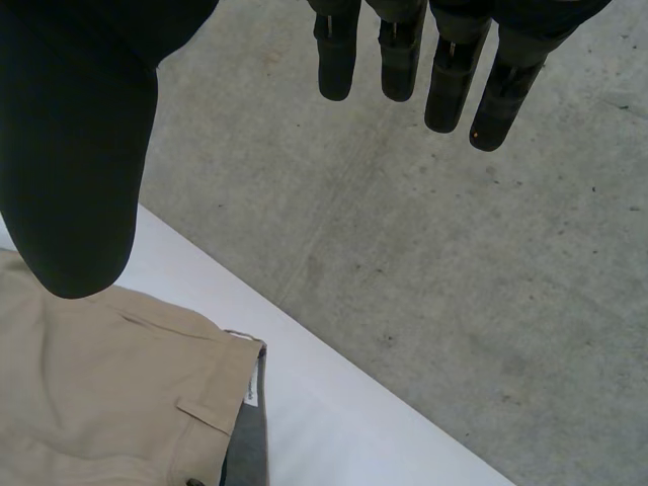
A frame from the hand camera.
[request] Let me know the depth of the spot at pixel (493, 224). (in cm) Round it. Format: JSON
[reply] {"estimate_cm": 63}
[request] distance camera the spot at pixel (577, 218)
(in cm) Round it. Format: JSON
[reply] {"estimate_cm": 59}
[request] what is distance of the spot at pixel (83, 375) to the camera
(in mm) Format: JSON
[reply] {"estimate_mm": 332}
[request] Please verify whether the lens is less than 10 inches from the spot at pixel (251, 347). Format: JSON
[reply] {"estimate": false}
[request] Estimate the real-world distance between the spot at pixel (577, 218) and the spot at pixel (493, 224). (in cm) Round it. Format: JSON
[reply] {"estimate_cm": 12}
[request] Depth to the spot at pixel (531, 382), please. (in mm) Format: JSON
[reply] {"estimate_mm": 615}
